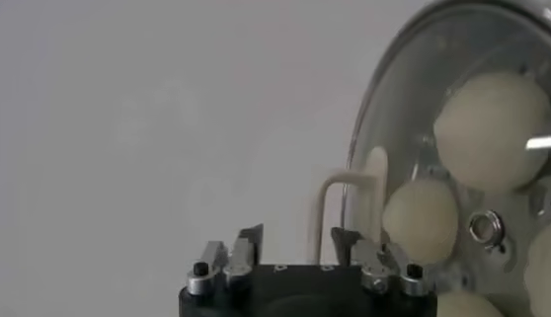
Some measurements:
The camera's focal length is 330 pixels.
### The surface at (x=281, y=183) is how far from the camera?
about 55.8 centimetres

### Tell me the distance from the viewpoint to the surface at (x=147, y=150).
about 53.8 centimetres

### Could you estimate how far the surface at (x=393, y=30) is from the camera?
about 58.7 centimetres

